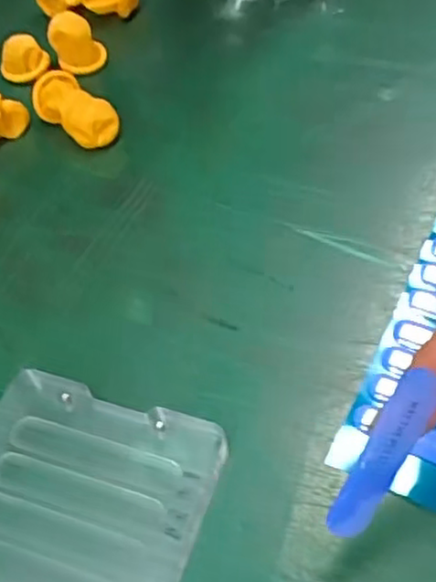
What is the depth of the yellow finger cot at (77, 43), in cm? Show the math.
Endpoints: (60, 12), (91, 73)
Real size ~ 2.9 cm
Apparent size = sqrt((91 - 60)**2 + (73 - 12)**2) = 68 px
Focal length ~ 680 px
Distance from the camera = focal length * real size / apparent size = 680 * 2.9 / 68 = 29.0 cm
